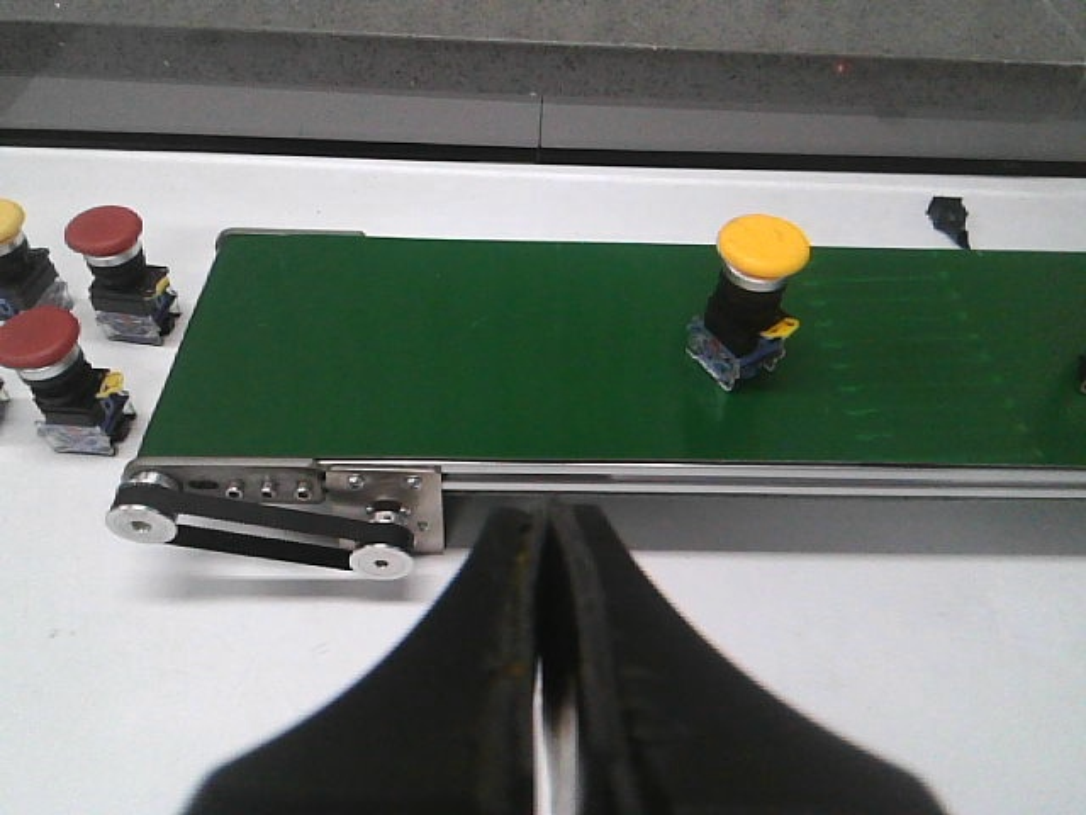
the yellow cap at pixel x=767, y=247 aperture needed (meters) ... 0.037
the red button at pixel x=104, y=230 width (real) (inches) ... 1.5
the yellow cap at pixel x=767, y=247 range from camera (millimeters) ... 342
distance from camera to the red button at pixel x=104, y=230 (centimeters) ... 43.6
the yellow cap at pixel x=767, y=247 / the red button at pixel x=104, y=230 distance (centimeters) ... 33.4
